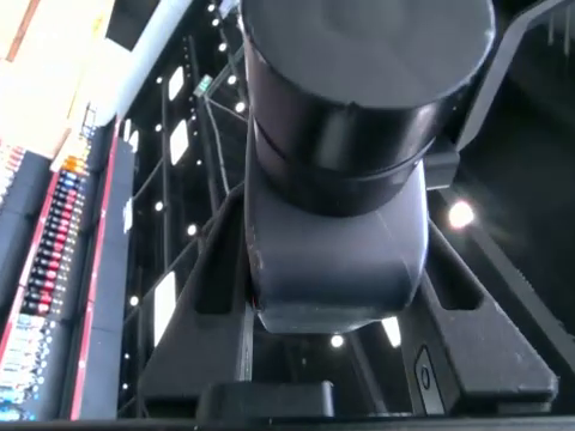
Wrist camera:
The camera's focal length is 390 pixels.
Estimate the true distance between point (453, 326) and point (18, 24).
1067 mm

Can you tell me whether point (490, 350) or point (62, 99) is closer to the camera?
Point (490, 350)

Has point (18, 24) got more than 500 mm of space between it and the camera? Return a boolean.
True

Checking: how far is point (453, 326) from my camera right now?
77 mm

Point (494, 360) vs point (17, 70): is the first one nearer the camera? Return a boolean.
True

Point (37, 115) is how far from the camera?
972 mm

